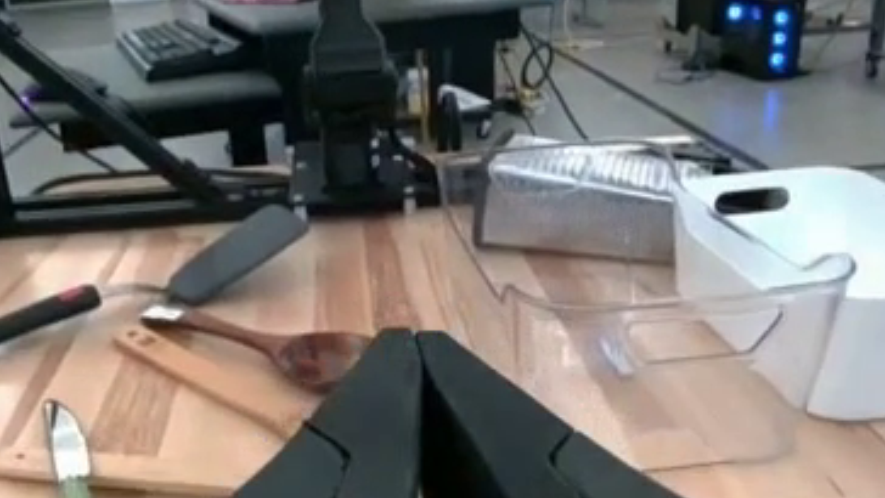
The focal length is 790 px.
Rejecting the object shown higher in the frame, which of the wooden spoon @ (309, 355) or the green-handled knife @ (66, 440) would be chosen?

the green-handled knife

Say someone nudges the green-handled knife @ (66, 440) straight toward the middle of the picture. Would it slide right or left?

right

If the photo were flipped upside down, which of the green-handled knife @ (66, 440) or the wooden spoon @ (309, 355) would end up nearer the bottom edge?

the wooden spoon

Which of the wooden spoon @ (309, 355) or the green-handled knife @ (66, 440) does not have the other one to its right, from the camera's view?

the wooden spoon

